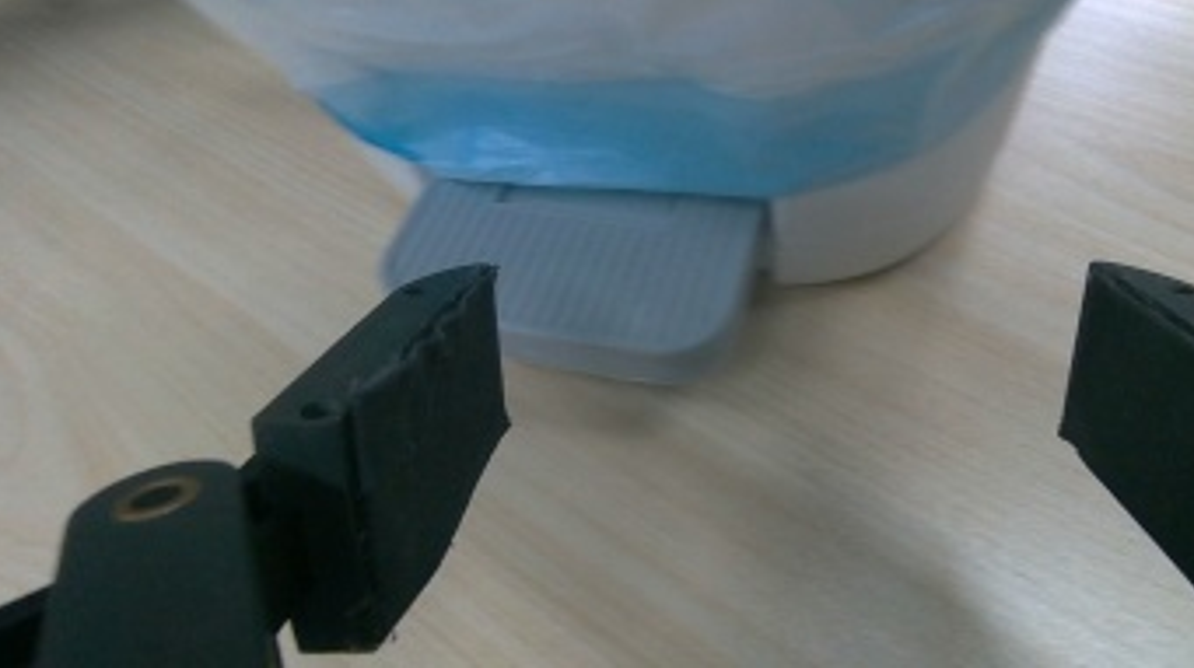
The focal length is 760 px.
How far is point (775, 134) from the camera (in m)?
0.12
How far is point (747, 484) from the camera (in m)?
0.14
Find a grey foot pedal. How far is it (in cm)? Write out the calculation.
Location: (625, 264)
Endpoints: (383, 262), (746, 295)
Apparent span = sqrt((746 - 383)^2 + (295 - 262)^2) = 364 px
Actual span ≈ 6.8 cm
Distance from the camera = focal length * actual span / apparent span = 760 * 6.8 / 364 = 14.2 cm
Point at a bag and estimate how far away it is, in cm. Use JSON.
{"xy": [586, 8], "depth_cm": 10.2}
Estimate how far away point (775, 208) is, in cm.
14.2
